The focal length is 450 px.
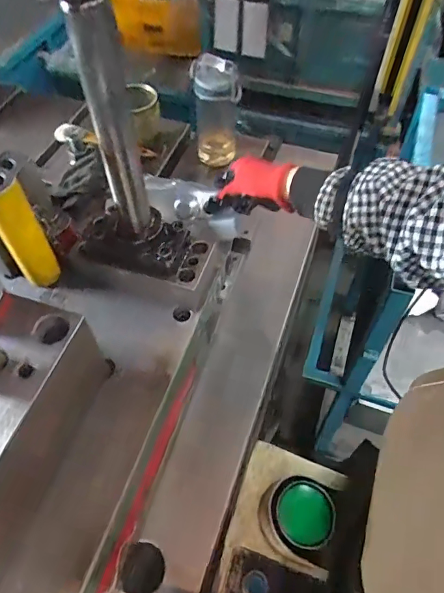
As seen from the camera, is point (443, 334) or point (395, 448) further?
point (443, 334)

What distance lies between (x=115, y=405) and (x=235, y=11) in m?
1.481

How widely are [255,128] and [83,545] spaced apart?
169.0 cm

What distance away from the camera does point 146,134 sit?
79.4 centimetres

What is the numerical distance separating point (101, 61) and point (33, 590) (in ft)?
1.325

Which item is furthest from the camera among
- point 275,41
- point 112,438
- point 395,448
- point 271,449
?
point 275,41

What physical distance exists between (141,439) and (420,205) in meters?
0.335

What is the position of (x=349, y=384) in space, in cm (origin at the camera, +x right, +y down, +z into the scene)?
(29.5, 20.3, 104.0)

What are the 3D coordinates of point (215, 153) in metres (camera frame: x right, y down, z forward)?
(-0.012, -0.259, 0.811)

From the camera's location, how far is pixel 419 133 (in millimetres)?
1039

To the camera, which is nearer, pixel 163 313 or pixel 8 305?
pixel 8 305

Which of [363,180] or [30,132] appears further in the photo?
[30,132]

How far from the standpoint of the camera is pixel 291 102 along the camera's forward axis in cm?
161.5

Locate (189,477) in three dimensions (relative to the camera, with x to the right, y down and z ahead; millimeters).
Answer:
(-39, 218, 541)

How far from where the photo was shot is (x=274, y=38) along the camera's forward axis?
1.545 m

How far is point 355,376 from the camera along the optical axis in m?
1.027

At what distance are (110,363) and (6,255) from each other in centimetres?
17.0

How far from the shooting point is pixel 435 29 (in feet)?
4.210

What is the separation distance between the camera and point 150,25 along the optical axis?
6.097 ft

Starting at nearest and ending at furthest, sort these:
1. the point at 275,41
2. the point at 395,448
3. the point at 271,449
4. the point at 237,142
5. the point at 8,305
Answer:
the point at 395,448 → the point at 8,305 → the point at 271,449 → the point at 237,142 → the point at 275,41

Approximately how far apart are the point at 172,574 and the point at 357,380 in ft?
2.186

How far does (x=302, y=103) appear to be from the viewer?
1600 millimetres

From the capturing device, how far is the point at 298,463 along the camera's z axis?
0.556 m
